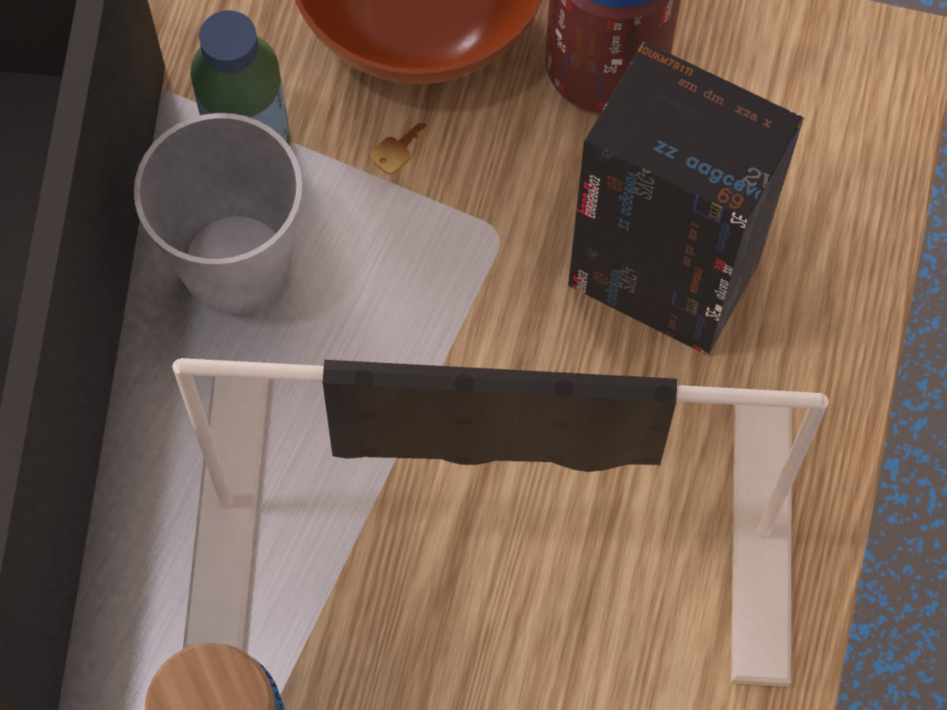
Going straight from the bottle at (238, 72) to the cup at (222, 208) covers 99 mm.
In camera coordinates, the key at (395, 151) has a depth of 1232 mm.
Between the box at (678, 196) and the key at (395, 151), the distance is 243 mm.
